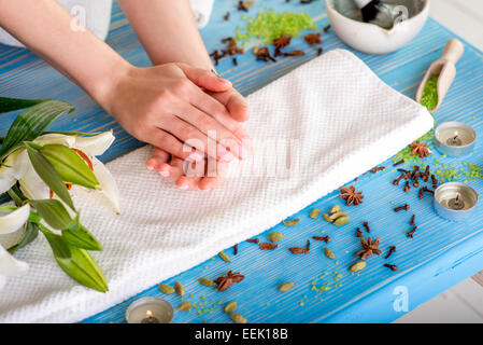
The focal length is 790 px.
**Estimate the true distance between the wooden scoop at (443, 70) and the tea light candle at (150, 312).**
Just about 38.5 cm.

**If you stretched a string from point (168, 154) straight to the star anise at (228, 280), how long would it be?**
roughly 14.9 cm

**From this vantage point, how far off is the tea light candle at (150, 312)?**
I'd say 65.5 cm.

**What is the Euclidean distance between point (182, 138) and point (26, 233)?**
It comes to 17.2 cm.

